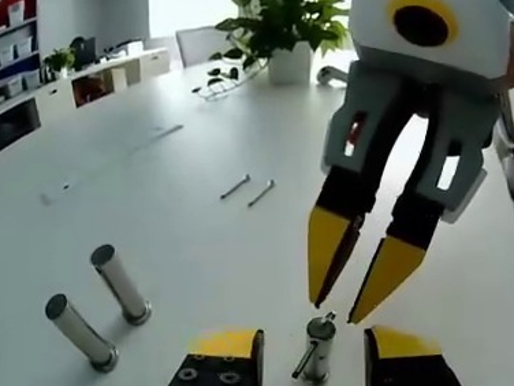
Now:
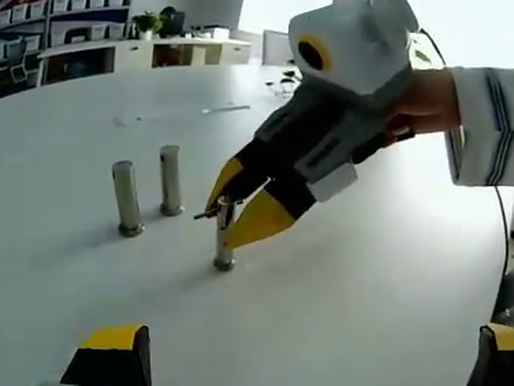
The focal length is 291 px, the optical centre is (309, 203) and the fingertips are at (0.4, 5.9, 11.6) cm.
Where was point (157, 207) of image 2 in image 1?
[120, 317]
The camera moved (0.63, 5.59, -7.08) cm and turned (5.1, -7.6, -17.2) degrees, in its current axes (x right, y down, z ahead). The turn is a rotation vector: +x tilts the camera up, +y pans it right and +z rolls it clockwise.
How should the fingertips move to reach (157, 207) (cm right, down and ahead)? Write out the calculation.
Match in image 1: (120, 317)
Lens distortion: too large to triangulate
Depth ≈ 26.6 cm
Right of the camera ≈ -15.3 cm
Down from the camera ≈ 0.4 cm
From the fingertips = (right, down, depth) - fingertips = (-15.3, 0.4, 26.6) - (0.4, 5.9, 11.6) = (-15.7, -5.5, 15.0) cm
Is that point where the fingertips would close? no
